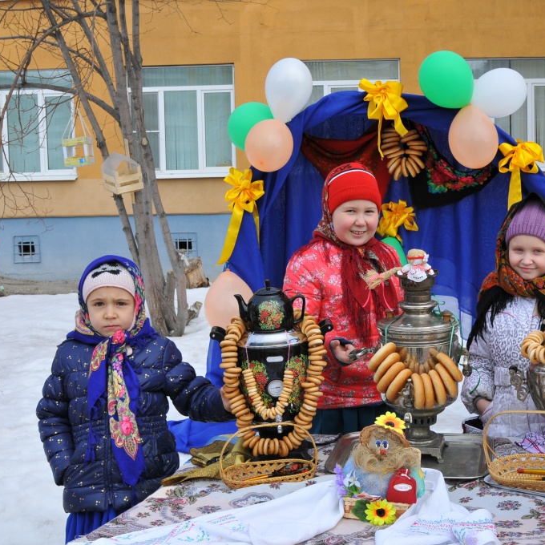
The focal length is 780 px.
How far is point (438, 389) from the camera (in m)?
2.133
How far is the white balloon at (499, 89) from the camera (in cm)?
305.1
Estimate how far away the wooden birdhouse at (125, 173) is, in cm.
457.0
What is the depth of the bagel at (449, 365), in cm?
214.5
